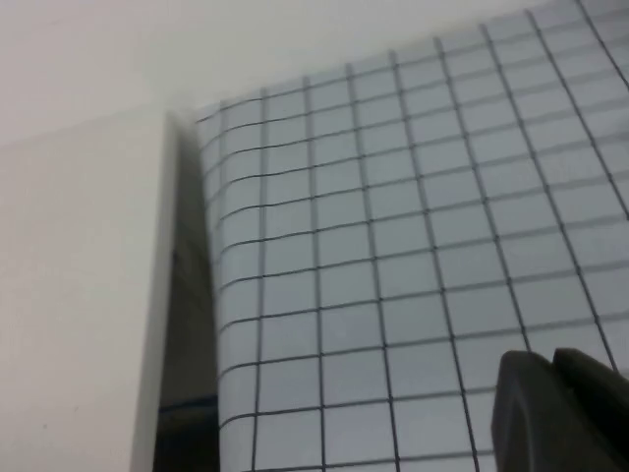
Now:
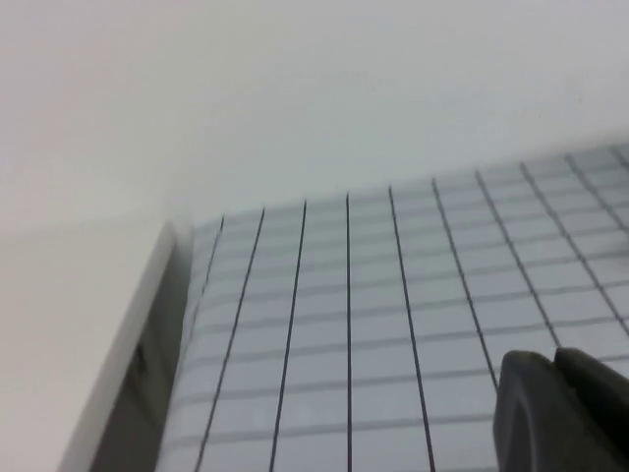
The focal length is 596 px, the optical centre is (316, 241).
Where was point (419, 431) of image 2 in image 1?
[446, 349]
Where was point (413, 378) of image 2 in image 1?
[436, 291]
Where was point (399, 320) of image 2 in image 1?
[418, 225]
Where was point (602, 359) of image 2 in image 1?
[612, 263]
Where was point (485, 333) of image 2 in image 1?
[501, 238]
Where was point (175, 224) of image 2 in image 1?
[172, 115]
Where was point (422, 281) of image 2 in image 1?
[437, 176]
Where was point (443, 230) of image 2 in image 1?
[453, 110]
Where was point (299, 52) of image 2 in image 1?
out of view
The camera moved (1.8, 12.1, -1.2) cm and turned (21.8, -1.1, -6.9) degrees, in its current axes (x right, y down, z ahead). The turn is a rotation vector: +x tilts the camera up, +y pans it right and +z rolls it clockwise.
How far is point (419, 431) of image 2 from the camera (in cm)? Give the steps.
In image 1: (446, 349)
Lens distortion: small
Corrected for the turn = (446, 349) rotated by (-21.8, 1.1, 6.9) degrees = (449, 635)
Parallax in y = 635 - 431 = 204 px
Pixels from centre = 635 - 241 = 394 px
Depth = (focal length * move down - pixels from centre * move ahead) / parallax = (596 * 12.1 - 394 * (-1.2)) / 204 = (7211.6 - (-472.8)) / 204 = 7684.4 / 204 = 37.7 cm
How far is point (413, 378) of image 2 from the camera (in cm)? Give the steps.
In image 1: (436, 291)
Lens distortion: small
Corrected for the turn = (436, 291) rotated by (-21.8, 1.1, 6.9) degrees = (441, 557)
Parallax in y = 557 - 378 = 179 px
Pixels from centre = 557 - 241 = 316 px
Depth = (focal length * move down - pixels from centre * move ahead) / parallax = (596 * 12.1 - 316 * (-1.2)) / 179 = (7211.6 - (-379.2)) / 179 = 7590.8 / 179 = 42.4 cm
